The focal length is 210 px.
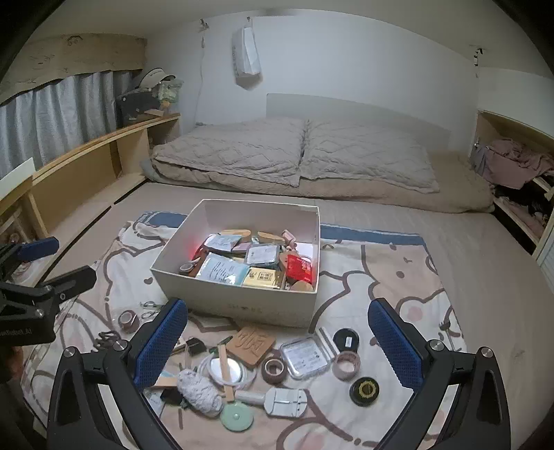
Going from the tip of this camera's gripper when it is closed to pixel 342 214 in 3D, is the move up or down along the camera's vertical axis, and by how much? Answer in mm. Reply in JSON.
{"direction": "up", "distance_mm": 117}

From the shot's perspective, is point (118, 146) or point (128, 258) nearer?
point (128, 258)

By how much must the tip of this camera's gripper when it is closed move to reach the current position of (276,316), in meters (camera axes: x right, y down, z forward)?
(-0.004, 0.077, 0.177)

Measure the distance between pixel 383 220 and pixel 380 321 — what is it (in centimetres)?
60.9

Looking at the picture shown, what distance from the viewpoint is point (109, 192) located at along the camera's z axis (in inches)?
26.59

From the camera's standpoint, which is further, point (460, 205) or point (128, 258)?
point (460, 205)

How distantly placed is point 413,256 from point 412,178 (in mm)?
406

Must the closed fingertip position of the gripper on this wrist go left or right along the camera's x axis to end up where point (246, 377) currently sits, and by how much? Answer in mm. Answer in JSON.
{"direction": "left", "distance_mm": 44}

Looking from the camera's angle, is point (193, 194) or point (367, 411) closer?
point (367, 411)

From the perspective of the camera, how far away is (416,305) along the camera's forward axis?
33.7 centimetres

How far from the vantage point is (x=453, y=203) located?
0.652m

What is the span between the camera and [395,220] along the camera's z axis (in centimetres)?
60.7

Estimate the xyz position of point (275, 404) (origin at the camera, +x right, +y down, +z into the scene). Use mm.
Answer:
(-3, 203, 210)

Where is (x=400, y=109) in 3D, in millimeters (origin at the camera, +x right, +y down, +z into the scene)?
(577, -620, 747)

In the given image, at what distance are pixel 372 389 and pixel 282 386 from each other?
0.124 m

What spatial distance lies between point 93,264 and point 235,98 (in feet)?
2.966

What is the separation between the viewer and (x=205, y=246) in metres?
0.411

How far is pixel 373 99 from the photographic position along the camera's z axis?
75.3 cm

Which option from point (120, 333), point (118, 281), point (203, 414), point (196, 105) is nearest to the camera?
point (203, 414)

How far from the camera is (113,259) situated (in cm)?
39.2

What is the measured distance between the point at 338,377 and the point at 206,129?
38.90 inches

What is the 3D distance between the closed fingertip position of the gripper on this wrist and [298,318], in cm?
19.4

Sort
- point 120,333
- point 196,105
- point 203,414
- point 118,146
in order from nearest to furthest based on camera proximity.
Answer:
point 203,414
point 120,333
point 118,146
point 196,105

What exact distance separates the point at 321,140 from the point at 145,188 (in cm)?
72.3

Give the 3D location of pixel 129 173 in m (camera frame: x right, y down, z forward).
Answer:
(-0.718, -0.327, 0.819)

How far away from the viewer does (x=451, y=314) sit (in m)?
0.296

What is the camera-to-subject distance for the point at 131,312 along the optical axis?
0.979 ft
